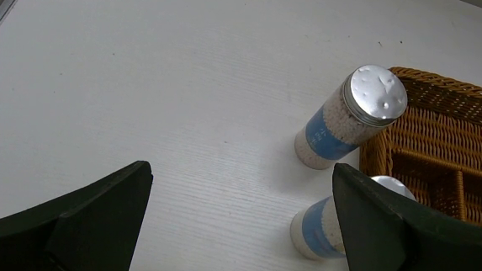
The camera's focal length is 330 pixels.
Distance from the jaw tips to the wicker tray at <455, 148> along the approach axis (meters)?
About 0.198 m.
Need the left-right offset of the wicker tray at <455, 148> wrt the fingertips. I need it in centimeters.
Right 29.3 cm.
